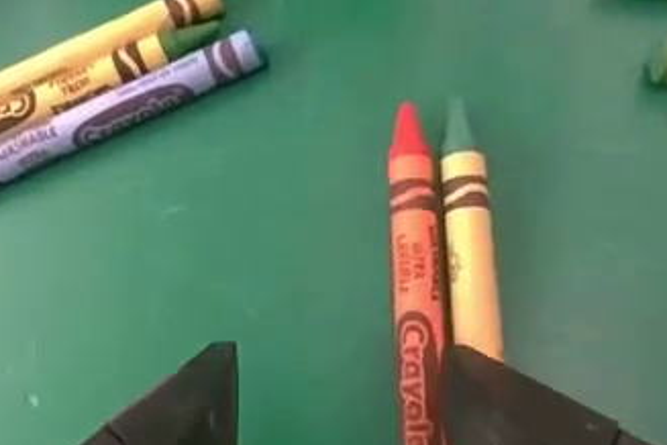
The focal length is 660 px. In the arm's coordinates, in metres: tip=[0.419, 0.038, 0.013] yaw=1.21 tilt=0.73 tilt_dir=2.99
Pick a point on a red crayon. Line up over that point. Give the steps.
Red crayon: at (415, 354)
Where the gripper would land: (351, 388)
Error right in the image ≈ 0.011 m
Error up in the image ≈ 0.004 m
Image right, in the arm's axes = (cos(yaw), sin(yaw)) = (cos(1.21), sin(1.21)) = (0.353, 0.936)
Image up, in the arm's axes = (-sin(yaw), cos(yaw)) = (-0.936, 0.353)
Move = error right × image right + error up × image up = 0.011 × (0.353, 0.936) + 0.004 × (-0.936, 0.353) = (0.000, 0.012) m
New position = tip + move = (0.419, 0.038) + (0.000, 0.012) = (0.419, 0.050) m
Distance to move = √(0.000² + 0.012²) = 0.012 m
Lined up before moving (within 0.02 m)? 0.012 < 0.02, so yes
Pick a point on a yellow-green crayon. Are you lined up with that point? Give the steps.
Yellow-green crayon: at (468, 252)
Where the gripper would land: (351, 388)
Error right in the image ≈ 0.023 m
Error up in the image ≈ 0.022 m
Image right, in the arm's axes = (cos(yaw), sin(yaw)) = (cos(1.21), sin(1.21)) = (0.353, 0.936)
Image up, in the arm's axes = (-sin(yaw), cos(yaw)) = (-0.936, 0.353)
Move = error right × image right + error up × image up = 0.023 × (0.353, 0.936) + 0.022 × (-0.936, 0.353) = (-0.012, 0.029) m
New position = tip + move = (0.419, 0.038) + (-0.012, 0.029) = (0.407, 0.067) m
Distance to move = √((-0.012)² + 0.029²) = 0.031 m
Lined up (within 0.02 m)? 0.031 ≥ 0.02, so no
